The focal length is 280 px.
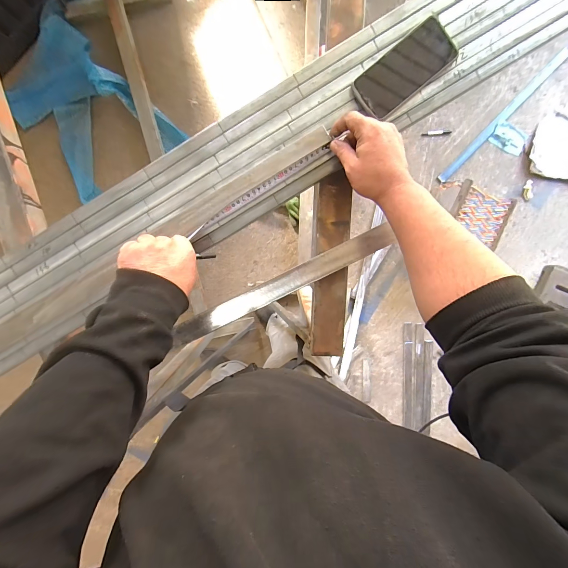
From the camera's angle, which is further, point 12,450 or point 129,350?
point 129,350

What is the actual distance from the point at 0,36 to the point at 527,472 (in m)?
1.871

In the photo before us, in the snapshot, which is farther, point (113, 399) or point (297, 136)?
point (297, 136)

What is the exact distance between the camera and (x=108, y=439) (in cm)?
27.2

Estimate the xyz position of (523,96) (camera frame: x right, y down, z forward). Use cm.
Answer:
(104.6, -81.8, 119.4)

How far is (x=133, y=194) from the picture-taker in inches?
17.71

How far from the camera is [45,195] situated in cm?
124.0

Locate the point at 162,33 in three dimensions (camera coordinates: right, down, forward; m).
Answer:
(-0.509, -1.056, 1.160)

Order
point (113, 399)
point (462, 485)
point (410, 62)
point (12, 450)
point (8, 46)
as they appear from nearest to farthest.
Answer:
point (462, 485), point (12, 450), point (113, 399), point (410, 62), point (8, 46)

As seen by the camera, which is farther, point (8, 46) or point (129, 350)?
point (8, 46)

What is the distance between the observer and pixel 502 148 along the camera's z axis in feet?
4.008

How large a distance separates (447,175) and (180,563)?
4.875ft

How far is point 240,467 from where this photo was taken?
0.259 metres

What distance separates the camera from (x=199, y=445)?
30.2cm

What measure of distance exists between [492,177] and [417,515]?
1520 millimetres

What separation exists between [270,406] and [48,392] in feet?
0.679

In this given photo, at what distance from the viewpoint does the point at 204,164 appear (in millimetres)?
447

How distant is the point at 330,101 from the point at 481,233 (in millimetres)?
952

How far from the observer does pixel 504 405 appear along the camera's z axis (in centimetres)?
23.7

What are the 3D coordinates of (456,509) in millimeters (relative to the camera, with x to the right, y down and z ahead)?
(109, 142, 176)

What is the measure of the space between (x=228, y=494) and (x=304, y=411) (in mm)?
95

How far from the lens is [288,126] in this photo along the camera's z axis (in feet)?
1.443

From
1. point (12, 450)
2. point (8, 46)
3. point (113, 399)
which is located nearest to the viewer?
point (12, 450)
